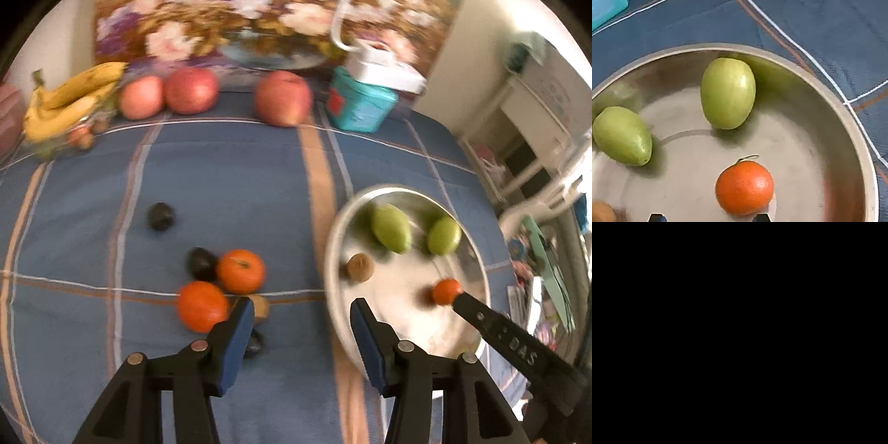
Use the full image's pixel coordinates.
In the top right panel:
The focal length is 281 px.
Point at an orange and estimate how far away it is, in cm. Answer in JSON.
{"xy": [744, 187], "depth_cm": 15.4}
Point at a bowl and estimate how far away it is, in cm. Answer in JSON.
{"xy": [864, 156], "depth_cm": 14.6}
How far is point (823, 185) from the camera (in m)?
0.171
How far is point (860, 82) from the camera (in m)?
0.197
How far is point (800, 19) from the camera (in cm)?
23.3
